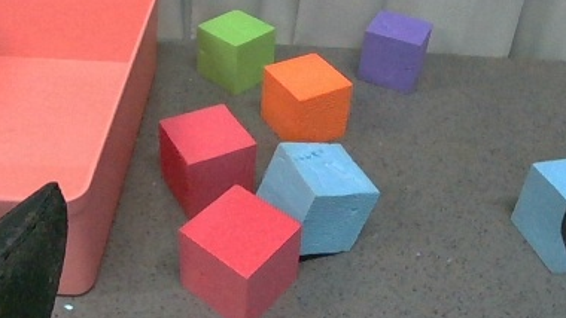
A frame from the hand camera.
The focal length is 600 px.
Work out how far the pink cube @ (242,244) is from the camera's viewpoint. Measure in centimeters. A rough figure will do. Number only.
38
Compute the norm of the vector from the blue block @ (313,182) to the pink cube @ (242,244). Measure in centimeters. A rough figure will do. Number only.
7
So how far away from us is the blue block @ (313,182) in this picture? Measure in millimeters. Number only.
417
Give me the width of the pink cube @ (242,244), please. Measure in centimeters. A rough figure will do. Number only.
8
